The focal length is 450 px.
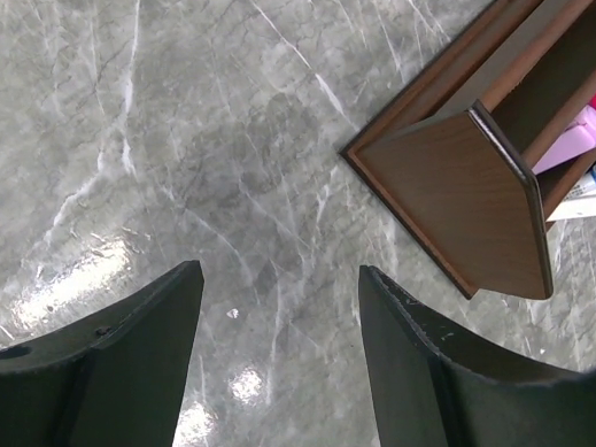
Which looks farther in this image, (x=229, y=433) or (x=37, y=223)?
(x=229, y=433)

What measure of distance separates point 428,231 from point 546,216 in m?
0.084

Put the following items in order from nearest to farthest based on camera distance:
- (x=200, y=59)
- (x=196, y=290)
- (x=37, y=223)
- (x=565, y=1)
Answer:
(x=196, y=290)
(x=565, y=1)
(x=37, y=223)
(x=200, y=59)

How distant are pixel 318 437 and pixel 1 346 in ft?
0.687

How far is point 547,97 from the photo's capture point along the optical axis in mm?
225

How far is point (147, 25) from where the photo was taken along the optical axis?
283 millimetres

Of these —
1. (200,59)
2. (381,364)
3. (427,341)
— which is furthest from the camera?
(200,59)

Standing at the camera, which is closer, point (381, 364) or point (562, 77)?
point (381, 364)

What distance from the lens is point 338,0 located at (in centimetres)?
32.0

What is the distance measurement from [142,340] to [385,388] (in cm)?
5.7

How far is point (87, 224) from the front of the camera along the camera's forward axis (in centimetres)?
27.3

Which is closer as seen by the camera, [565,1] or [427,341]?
[427,341]

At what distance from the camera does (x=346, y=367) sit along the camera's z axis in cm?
31.9

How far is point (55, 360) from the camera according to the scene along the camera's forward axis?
6.9cm

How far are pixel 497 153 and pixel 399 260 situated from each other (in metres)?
0.150

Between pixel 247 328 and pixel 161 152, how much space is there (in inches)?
5.02

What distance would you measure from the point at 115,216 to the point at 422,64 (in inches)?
9.64

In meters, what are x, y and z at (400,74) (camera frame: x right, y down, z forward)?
(0.076, -0.111, 0.333)

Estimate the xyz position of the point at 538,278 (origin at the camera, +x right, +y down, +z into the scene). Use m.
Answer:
(0.133, 0.030, 0.247)

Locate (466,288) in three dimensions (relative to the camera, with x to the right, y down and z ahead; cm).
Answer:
(12.3, 4.8, 32.8)

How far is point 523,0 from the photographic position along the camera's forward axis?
0.304 metres

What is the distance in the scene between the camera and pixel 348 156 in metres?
0.305

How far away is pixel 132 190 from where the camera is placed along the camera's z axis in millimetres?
280
